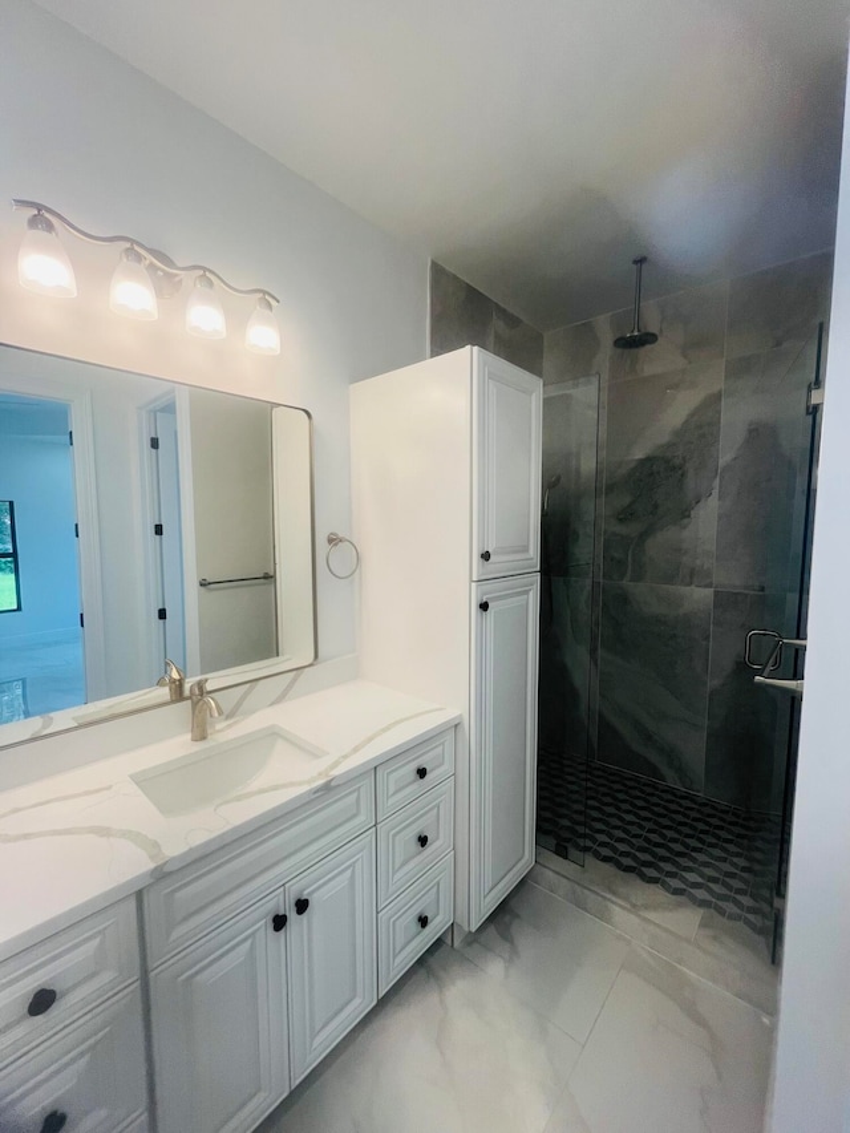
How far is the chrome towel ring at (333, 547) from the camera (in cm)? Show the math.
Endpoints: (342, 535), (342, 580)
Physical span ≈ 16.8 cm
Span in the image = 580 - 535 = 45 px
Focal length ≈ 470 px
Distance from the camera = focal length * physical span / span in the image = 470 * 16.8 / 45 = 175.5 cm
